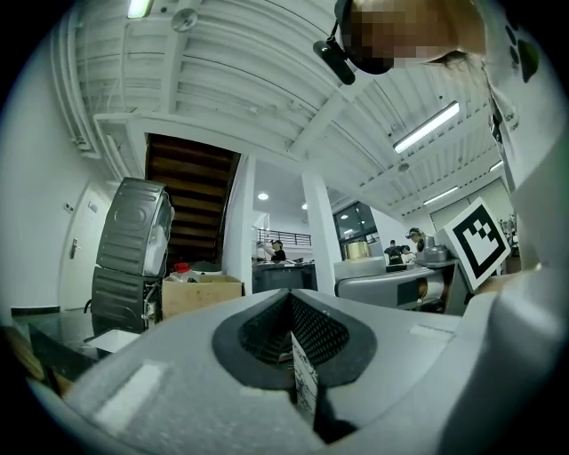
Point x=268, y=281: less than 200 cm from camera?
yep
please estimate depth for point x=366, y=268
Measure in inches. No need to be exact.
I'd estimate 5 in.
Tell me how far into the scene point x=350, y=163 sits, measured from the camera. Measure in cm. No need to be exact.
I'd estimate 214 cm.
